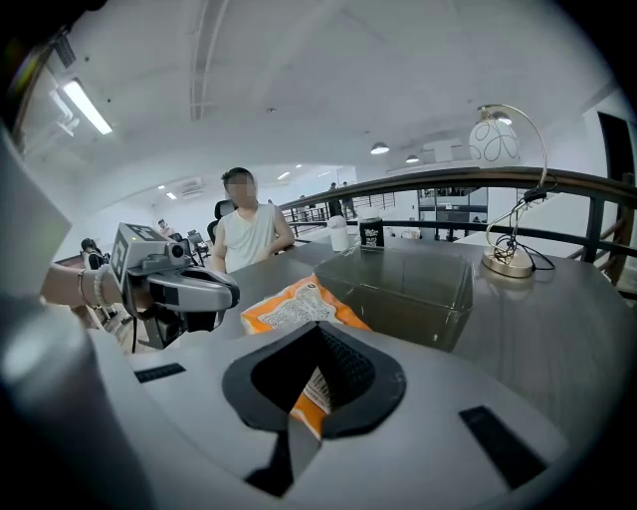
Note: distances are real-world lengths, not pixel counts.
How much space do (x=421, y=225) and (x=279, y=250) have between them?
820 millimetres

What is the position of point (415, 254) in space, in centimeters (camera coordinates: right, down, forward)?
(30.3, 1.3, 42.5)

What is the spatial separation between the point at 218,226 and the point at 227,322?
85.2 cm

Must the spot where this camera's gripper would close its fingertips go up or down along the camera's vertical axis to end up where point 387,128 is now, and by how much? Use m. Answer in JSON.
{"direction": "up", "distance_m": 3.735}

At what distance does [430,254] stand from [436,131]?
5810mm

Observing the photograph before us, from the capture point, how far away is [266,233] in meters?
0.949

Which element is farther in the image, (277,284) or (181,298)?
(277,284)

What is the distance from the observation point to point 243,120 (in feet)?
8.459

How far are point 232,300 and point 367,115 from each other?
4873 mm

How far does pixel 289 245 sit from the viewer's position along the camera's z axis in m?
1.004

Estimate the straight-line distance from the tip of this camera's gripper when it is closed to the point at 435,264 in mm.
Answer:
396

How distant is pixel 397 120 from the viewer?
314.8 cm

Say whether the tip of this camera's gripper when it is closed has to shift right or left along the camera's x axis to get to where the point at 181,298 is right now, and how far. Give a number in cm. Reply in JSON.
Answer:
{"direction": "left", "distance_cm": 12.5}

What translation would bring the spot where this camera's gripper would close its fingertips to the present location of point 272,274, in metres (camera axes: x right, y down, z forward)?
(-0.152, 0.028, 0.388)

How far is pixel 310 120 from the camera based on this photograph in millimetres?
3099

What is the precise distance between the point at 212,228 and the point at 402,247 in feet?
4.047

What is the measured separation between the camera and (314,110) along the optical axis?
2.830 metres

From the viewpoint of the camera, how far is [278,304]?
0.131m

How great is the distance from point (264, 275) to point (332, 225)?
0.306 m

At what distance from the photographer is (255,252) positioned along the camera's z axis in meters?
0.899

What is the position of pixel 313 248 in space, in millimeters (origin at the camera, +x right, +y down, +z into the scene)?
(-28, -9, 697)

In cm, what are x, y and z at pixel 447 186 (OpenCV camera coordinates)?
(52.0, -25.8, 47.3)

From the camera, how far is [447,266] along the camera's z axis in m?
0.319

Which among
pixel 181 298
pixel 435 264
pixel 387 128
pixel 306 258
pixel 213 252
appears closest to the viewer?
pixel 181 298

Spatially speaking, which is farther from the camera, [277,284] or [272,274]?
[272,274]

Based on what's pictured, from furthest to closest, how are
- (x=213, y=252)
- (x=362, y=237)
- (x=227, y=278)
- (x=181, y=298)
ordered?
(x=213, y=252) → (x=362, y=237) → (x=227, y=278) → (x=181, y=298)

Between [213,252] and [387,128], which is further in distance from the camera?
[387,128]
